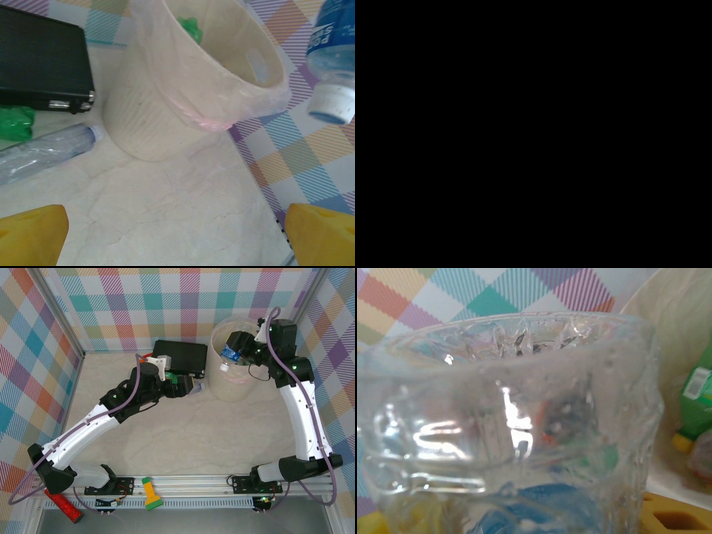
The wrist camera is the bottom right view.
The range from the camera to the bin at (689, 314) is 31.3 cm.
In this photo, of point (505, 286) and point (681, 334), the one closer to the camera is point (681, 334).
In the real scene, point (681, 334) and the bin at (689, 314) are separated by 2.8 cm, point to point.
The estimated distance from point (693, 334) to point (505, 286) is 34.6 cm.
The range from the camera to point (693, 498) is 16.4 cm.
Between point (400, 283) and point (693, 334), the one closer to the camera is point (693, 334).
Measured from the camera, point (366, 291) is 54.3 cm away.
The camera is separated from point (498, 304) by 54.1 cm.
